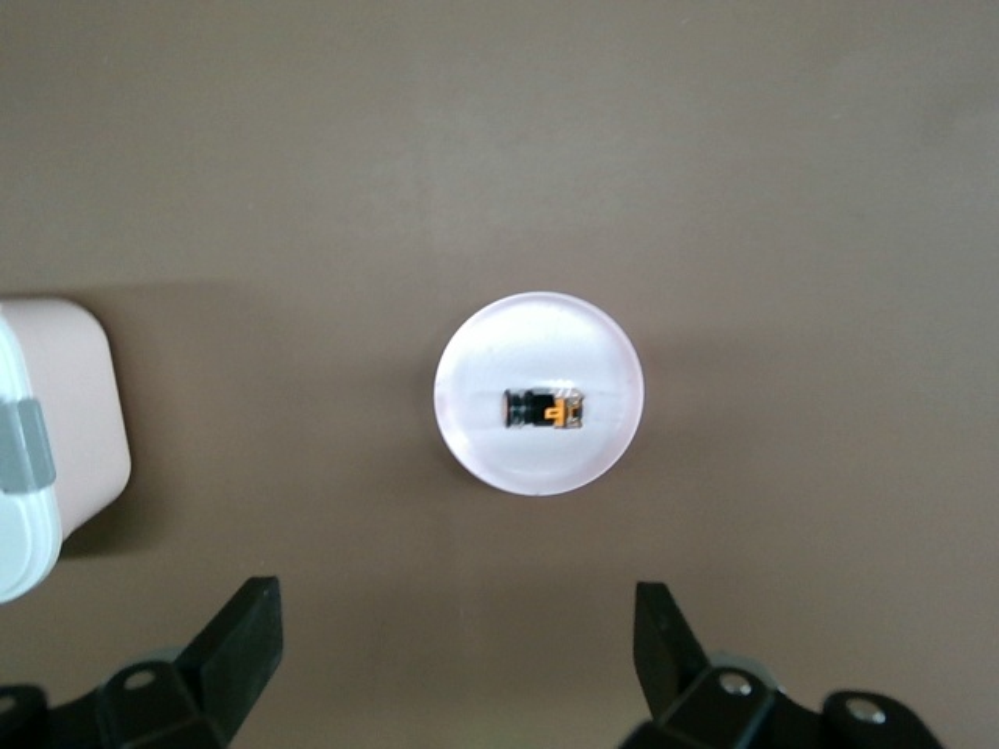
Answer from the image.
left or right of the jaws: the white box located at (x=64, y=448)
left
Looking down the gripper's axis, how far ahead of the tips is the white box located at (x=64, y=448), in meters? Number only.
0.298
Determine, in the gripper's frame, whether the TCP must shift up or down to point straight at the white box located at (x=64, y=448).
down
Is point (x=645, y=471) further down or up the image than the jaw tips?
up
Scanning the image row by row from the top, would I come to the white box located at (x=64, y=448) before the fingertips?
yes
